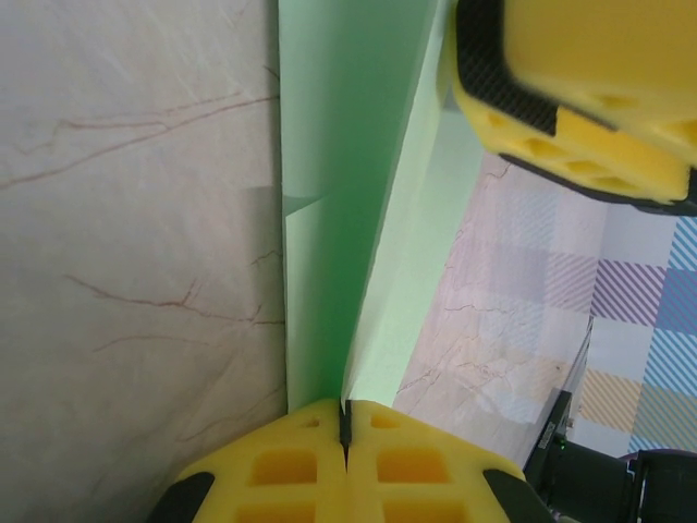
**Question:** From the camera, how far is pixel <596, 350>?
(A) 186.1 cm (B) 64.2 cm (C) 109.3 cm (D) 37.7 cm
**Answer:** B

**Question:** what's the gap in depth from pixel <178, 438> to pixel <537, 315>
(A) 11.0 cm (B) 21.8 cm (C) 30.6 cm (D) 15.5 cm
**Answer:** B

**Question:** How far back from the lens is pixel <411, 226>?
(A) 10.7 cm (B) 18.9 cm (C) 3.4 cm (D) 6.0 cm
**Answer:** A

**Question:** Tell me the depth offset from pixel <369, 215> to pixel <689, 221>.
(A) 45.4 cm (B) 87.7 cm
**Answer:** A

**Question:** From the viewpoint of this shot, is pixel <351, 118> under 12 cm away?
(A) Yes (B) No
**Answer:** A

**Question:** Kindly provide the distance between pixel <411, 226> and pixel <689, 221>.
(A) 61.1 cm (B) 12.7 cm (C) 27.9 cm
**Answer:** A

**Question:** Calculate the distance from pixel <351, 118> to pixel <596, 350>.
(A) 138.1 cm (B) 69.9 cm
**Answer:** B

